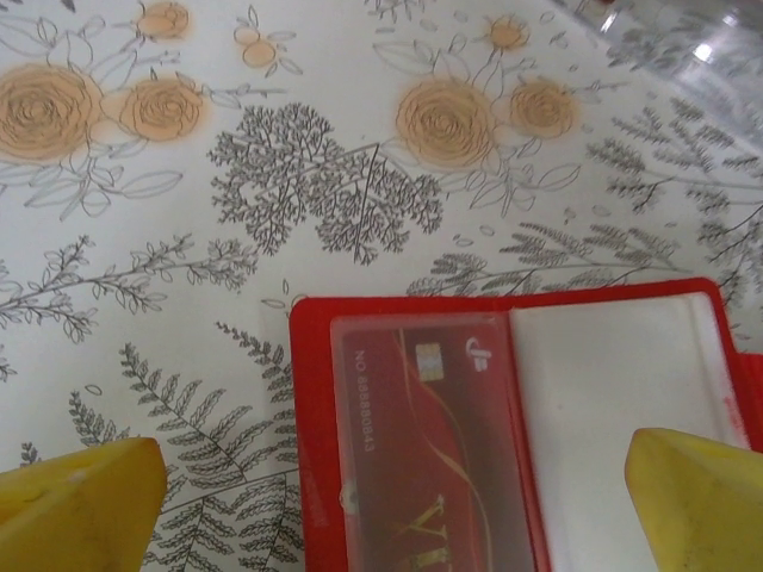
Question: so is the leaf-printed cloth at (x=218, y=163) left of the tool tip or what
Yes or no?
Answer: Yes.

Question: would 7 inches of forward travel leave the gripper short of the leaf-printed cloth at (x=218, y=163)
Yes or no?
Answer: No.

Question: Under 0.8 inches from my fingertips to the credit card at (x=433, y=501)? Yes or no?
Answer: No.

